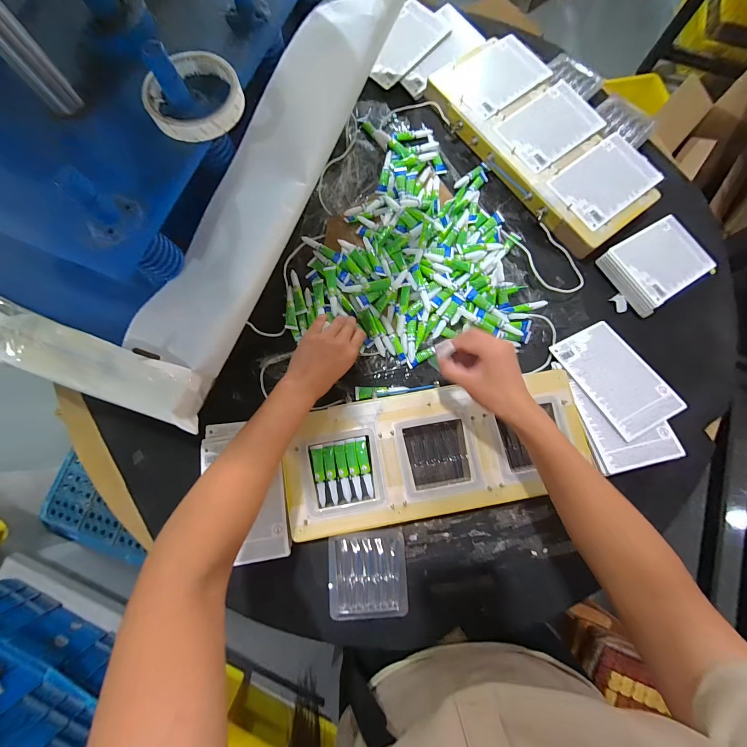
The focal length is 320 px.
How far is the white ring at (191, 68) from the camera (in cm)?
30.8
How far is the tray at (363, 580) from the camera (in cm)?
43.7
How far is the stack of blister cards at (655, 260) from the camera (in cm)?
52.5
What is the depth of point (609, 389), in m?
0.479
